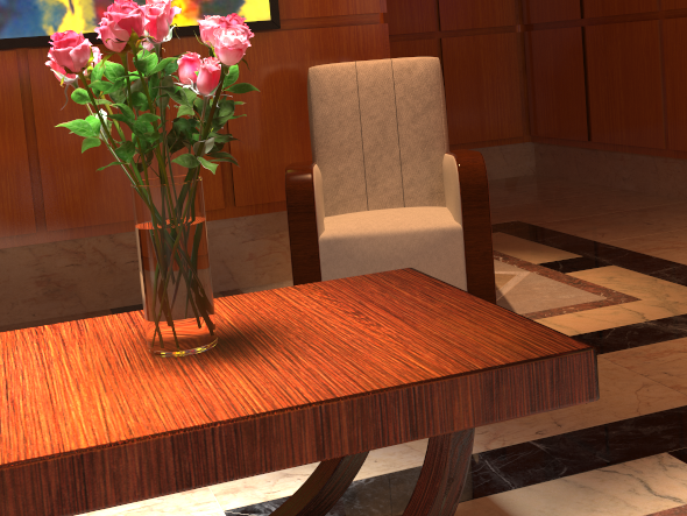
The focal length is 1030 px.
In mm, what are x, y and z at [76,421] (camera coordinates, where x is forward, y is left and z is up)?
(1466, 371, -224)

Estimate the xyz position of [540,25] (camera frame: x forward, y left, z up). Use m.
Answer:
(7.07, -1.38, 1.62)

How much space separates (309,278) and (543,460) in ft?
4.71

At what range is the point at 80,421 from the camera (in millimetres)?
1465

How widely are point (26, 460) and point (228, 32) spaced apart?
2.23 ft

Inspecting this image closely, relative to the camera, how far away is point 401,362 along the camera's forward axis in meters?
1.60

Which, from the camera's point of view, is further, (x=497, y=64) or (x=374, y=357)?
(x=497, y=64)

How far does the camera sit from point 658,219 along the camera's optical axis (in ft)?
17.8

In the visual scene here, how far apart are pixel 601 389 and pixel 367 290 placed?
46.1 inches

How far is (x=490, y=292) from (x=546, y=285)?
51 centimetres

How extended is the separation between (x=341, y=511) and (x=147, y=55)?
3.82 ft

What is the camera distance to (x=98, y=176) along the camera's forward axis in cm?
432

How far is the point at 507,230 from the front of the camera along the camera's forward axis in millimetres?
5477

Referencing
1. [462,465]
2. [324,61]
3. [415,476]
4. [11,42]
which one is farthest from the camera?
[324,61]

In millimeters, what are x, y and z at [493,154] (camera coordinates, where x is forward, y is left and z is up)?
(7397, -1079, 746)

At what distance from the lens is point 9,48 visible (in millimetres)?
4048

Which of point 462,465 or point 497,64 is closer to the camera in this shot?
point 462,465

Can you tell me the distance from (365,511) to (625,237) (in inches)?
121

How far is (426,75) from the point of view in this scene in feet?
13.4

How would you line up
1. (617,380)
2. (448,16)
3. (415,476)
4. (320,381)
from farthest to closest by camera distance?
(448,16) → (617,380) → (415,476) → (320,381)

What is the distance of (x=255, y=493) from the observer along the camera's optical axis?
249 centimetres

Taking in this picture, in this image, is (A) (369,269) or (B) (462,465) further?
(A) (369,269)

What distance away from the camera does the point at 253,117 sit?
4.49m
